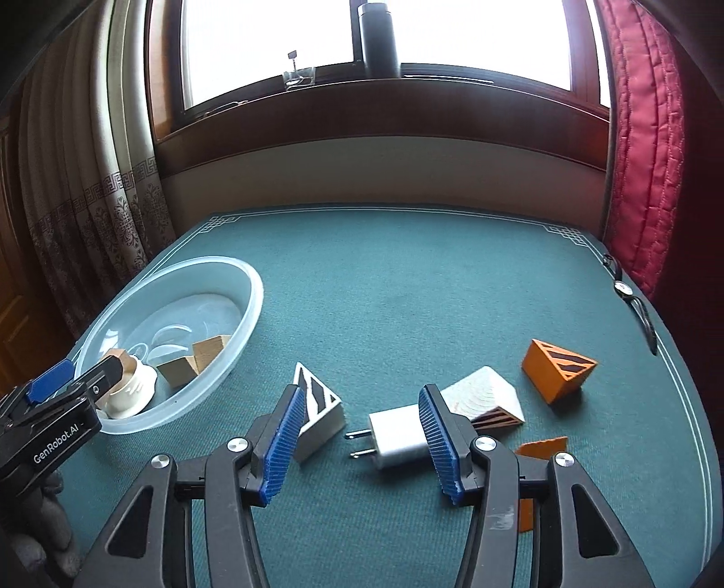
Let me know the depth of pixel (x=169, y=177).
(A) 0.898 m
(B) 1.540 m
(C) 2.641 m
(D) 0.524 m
D

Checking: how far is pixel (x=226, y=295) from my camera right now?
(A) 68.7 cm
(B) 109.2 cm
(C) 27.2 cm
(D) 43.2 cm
C

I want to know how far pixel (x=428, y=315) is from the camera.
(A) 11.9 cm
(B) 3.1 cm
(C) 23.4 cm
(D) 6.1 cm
C

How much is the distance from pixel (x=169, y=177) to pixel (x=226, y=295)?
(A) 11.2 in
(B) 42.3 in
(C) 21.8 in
C

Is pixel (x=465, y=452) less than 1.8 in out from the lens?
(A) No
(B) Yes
A

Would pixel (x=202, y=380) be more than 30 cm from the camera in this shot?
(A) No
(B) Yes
A

